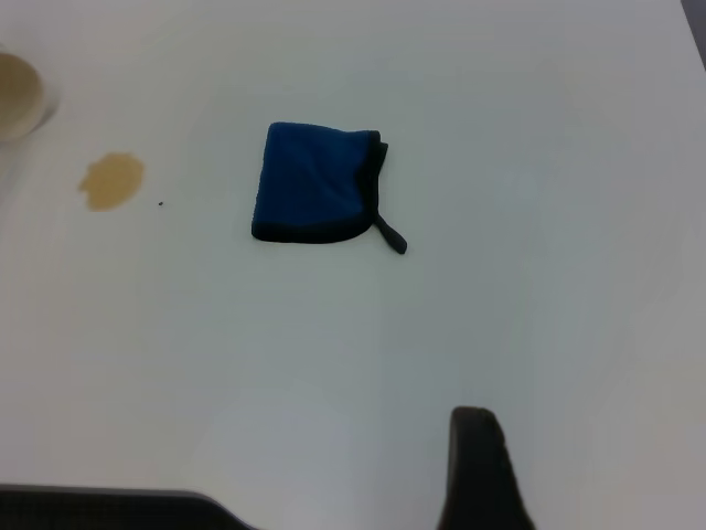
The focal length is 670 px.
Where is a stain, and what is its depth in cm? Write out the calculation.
Position in the image: (111, 181)
Edges: (87, 196), (141, 162)
Size in pixels = √((141 − 87)² + (196 − 162)²) = 64 px
Real size ≈ 5.6 cm
Depth = focal length × real size / size in pixels = 670 × 5.6 / 64 = 58.6 cm
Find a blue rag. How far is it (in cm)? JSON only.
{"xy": [317, 193], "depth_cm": 57.9}
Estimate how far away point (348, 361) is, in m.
0.51
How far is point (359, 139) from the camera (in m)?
0.61
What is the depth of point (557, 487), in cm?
45.7
